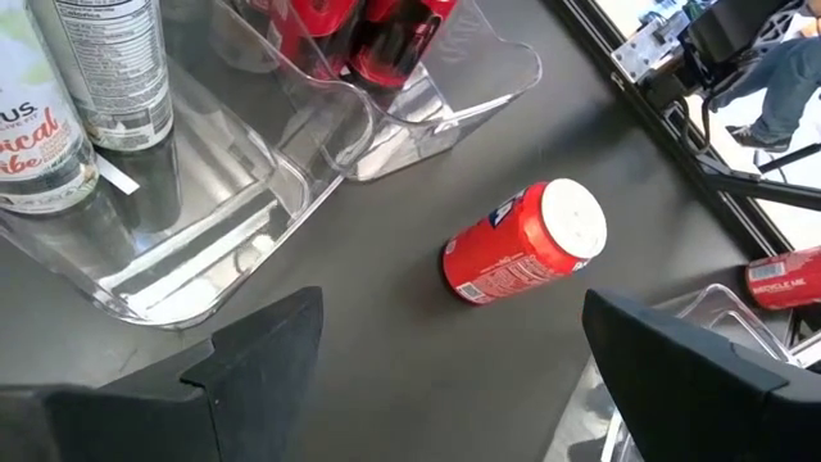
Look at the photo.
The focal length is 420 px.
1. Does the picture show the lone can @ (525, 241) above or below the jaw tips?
The lone can @ (525, 241) appears above the jaw tips in the picture.
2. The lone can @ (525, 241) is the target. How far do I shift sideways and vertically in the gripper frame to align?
Move 6.0 cm right and 3.9 cm down.
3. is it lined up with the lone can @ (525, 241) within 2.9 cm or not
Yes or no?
no
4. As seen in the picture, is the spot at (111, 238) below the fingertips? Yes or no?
No.
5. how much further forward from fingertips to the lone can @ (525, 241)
Estimated 15.0 cm.
